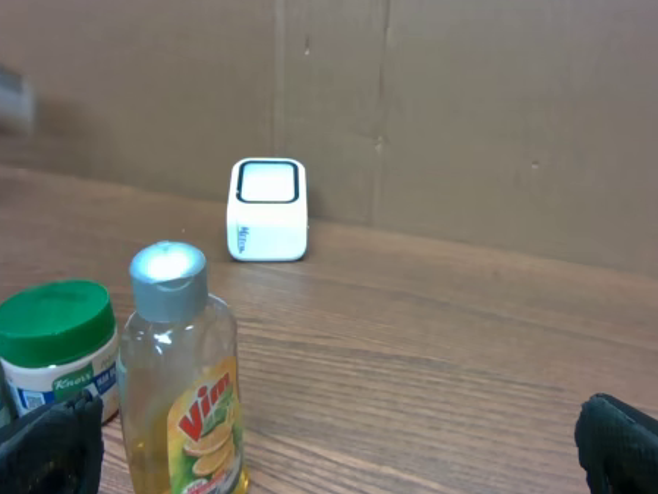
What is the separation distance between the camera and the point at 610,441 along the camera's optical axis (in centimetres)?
8.1

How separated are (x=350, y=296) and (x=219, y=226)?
0.240 m

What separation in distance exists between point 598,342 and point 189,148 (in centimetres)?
59.1

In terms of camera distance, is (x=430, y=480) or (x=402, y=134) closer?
(x=430, y=480)

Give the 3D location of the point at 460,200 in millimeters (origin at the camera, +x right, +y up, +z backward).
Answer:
(167, 59, -594)

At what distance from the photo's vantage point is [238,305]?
47.2 centimetres

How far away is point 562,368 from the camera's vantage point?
1.289 feet

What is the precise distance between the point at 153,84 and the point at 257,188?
0.279 m

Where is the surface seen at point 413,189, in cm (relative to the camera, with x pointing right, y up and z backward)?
(11.1, 7.4, -61.2)

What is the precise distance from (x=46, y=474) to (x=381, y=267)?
18.96 inches

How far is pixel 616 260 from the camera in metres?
0.552

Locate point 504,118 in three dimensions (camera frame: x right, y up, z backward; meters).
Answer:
(0.203, 0.149, -0.537)

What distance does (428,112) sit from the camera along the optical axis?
0.567 m

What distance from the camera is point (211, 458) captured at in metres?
0.243

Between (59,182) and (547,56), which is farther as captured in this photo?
(59,182)

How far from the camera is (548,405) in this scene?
35.4 cm

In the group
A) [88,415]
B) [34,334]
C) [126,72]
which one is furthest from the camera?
[126,72]

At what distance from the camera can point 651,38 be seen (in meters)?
0.456

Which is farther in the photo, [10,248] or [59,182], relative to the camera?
[59,182]

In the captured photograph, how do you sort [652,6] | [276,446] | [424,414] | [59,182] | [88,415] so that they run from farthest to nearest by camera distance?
[59,182] > [652,6] > [424,414] > [276,446] > [88,415]

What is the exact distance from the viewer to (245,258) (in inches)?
21.61

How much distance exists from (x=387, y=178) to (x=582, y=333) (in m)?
0.299

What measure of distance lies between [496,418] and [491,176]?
1.046 feet
